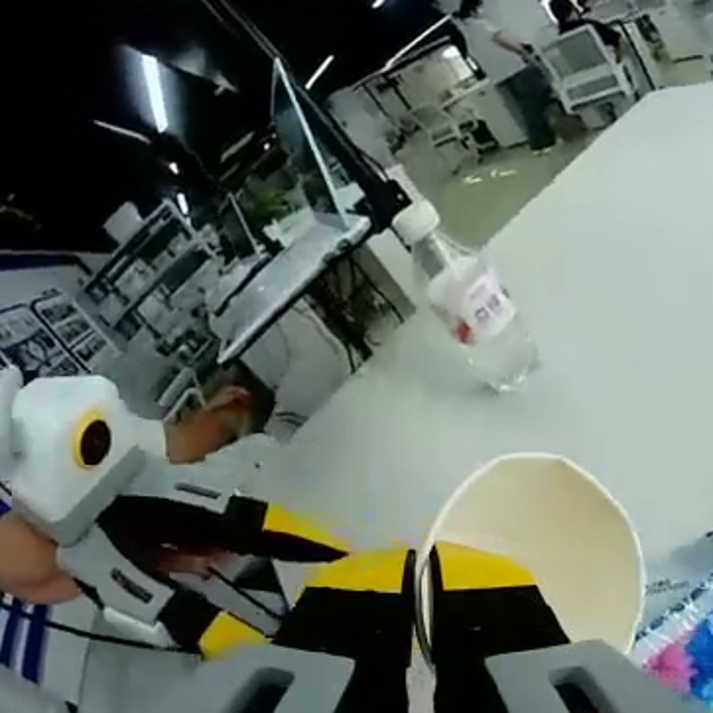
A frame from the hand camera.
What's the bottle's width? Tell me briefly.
Just about 0.05 m.
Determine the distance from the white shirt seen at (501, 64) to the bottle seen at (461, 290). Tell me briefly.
~3.71 m
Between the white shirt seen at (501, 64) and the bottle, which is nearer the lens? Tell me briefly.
The bottle is in front.
